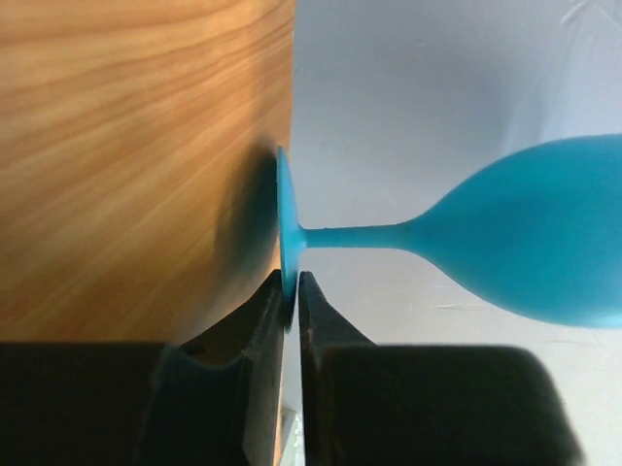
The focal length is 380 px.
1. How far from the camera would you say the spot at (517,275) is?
0.139 metres
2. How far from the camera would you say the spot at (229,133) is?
0.117 metres
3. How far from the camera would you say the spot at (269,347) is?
0.089 metres
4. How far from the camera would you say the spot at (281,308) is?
0.120 metres
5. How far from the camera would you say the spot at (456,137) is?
0.223 metres
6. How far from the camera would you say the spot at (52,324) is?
0.064 metres
